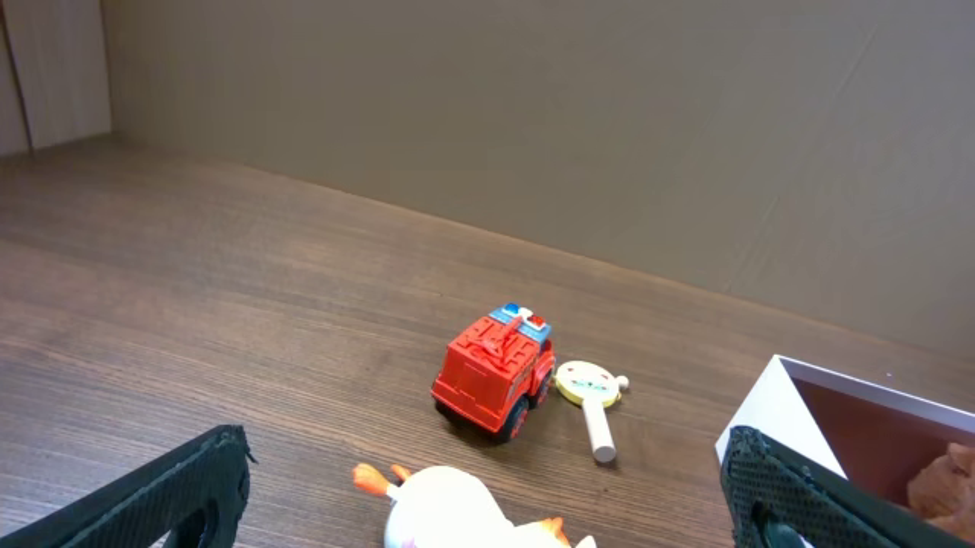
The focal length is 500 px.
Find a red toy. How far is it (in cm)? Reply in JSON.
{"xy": [498, 363], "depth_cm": 29.8}
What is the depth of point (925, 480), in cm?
33.4
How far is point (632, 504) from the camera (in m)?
0.311
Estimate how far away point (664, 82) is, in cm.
52.2
